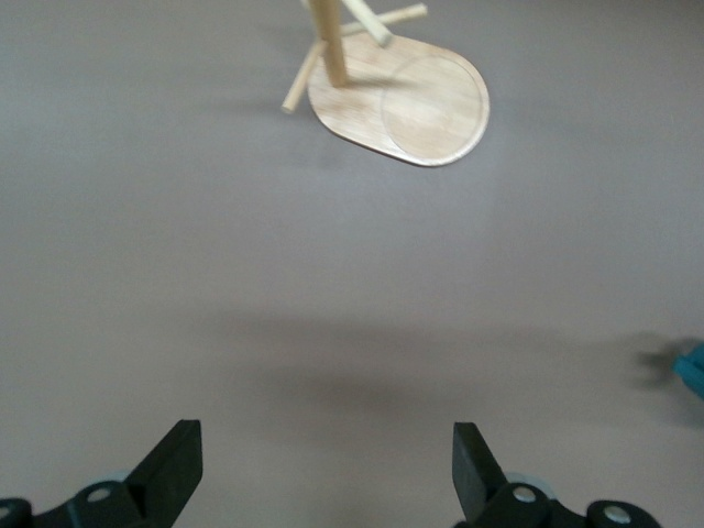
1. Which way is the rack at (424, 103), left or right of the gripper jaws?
Right
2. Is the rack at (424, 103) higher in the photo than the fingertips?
Yes
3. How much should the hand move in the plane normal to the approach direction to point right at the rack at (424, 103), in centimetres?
Right: 9.1 centimetres, up: 22.7 centimetres
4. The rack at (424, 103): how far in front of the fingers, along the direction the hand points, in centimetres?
36.3 centimetres
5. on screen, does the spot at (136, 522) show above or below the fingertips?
Below
